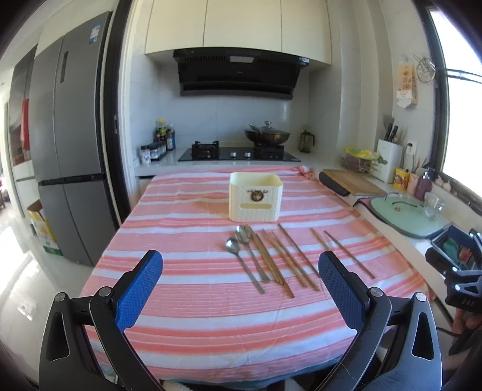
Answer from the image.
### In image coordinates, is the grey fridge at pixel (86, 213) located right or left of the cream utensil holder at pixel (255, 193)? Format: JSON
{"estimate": "left"}

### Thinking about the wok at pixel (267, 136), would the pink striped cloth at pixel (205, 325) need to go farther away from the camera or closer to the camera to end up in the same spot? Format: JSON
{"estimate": "farther"}

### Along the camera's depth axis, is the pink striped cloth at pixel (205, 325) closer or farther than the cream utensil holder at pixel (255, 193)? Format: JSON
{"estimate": "closer"}

